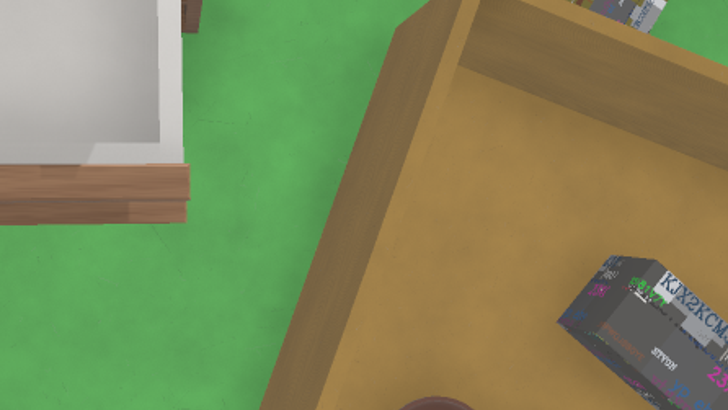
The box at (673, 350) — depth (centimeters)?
77.9 cm.

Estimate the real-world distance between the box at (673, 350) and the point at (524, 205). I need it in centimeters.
15.5 cm.

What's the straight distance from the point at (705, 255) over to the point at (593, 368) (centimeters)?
12.6 cm.

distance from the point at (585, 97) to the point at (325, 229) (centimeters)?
21.0 cm.

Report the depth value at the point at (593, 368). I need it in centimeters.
85.6 cm.

